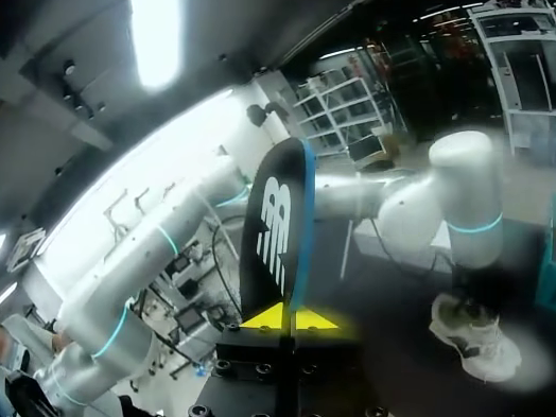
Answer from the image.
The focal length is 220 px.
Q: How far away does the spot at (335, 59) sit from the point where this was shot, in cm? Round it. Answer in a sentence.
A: Along the camera's viewing axis, the spot at (335, 59) is 391 cm out.
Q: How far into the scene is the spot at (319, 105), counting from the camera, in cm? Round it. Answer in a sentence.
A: The camera sees the spot at (319, 105) at a depth of 443 cm.
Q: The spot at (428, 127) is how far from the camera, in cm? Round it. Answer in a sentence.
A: The distance from the camera to the spot at (428, 127) is 348 cm.
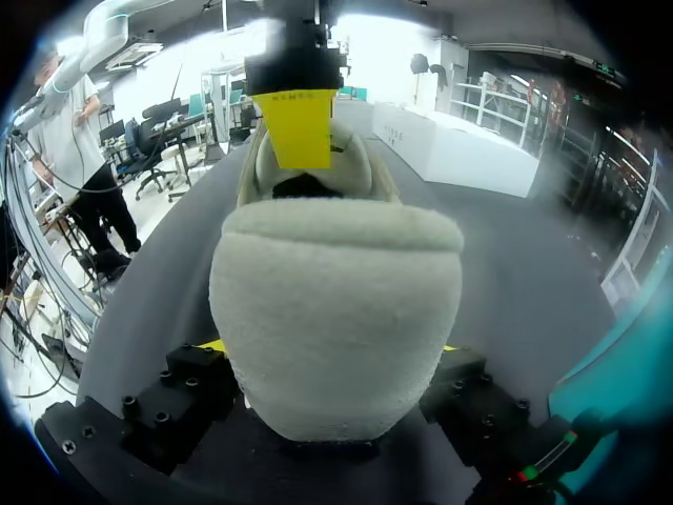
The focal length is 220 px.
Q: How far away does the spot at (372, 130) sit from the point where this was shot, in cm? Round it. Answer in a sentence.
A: Along the camera's viewing axis, the spot at (372, 130) is 59 cm out.
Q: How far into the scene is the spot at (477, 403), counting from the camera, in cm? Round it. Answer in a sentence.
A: The camera sees the spot at (477, 403) at a depth of 5 cm.
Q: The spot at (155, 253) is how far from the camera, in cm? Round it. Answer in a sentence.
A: The distance from the camera to the spot at (155, 253) is 19 cm.
